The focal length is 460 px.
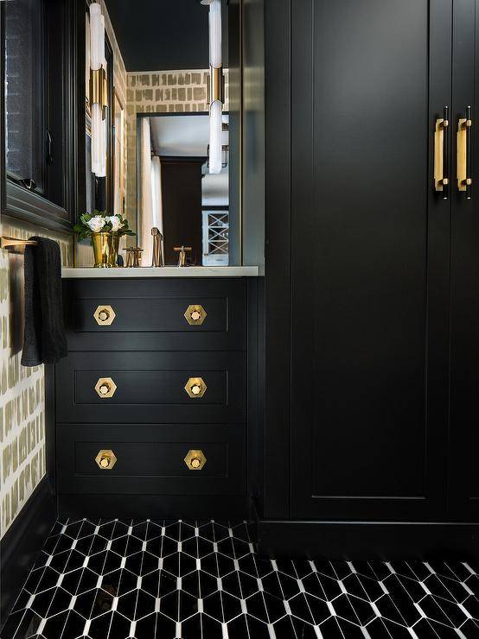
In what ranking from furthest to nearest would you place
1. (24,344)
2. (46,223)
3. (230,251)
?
(230,251) > (46,223) > (24,344)

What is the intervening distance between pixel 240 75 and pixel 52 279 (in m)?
1.29

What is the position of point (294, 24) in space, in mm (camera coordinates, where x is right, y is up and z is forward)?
(166, 894, 1400)

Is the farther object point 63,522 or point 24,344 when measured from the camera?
point 63,522

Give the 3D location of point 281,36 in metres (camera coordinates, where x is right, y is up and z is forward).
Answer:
(0.13, 0.86, 1.40)

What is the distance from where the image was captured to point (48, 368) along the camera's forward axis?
1.74m

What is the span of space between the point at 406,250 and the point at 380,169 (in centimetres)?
27

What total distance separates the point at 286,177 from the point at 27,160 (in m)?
0.99

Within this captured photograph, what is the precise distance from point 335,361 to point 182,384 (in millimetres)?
602

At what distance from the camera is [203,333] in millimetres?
1739

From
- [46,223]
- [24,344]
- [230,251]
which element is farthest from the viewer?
[230,251]

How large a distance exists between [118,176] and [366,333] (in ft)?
4.40

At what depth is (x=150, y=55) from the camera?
6.90ft

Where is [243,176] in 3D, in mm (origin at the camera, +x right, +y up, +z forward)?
(17, 614, 1985)

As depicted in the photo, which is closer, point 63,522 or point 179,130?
point 63,522

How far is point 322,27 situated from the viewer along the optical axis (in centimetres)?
141

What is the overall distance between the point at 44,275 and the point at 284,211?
760mm

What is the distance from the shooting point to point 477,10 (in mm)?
1404

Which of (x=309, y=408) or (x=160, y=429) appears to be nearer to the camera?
(x=309, y=408)

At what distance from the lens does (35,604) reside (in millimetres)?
1265

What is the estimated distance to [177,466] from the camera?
69.1 inches

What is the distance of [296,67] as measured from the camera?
1415mm

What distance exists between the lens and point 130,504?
176 centimetres
